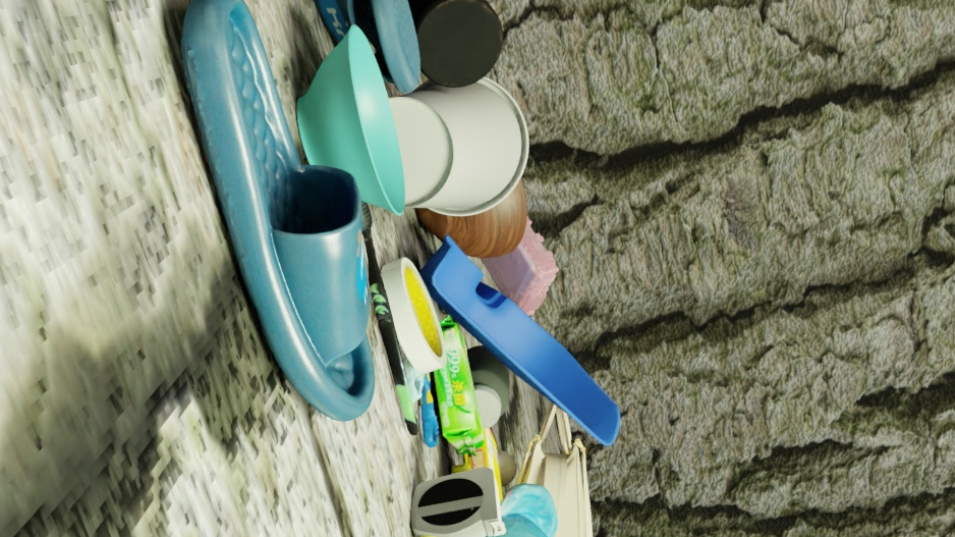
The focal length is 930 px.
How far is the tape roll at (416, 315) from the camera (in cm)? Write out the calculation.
Endpoints: (400, 258), (430, 372)
True span ≈ 9.5 cm
Apparent span = √((430 − 400)² + (372 − 258)²) = 118 px
Depth = focal length × true span ÷ apparent span = 930 × 9.5 ÷ 118 = 74.9 cm
